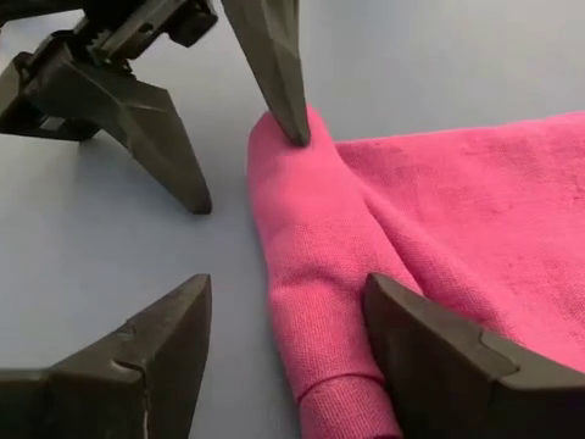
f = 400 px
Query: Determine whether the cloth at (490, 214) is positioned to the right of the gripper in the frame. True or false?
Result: True.
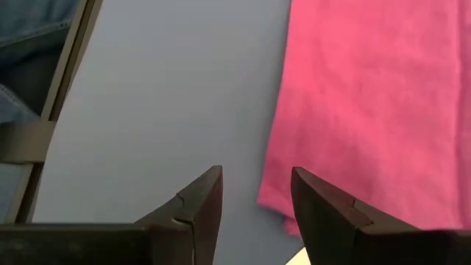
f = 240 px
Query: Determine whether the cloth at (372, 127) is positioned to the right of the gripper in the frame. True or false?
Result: True.
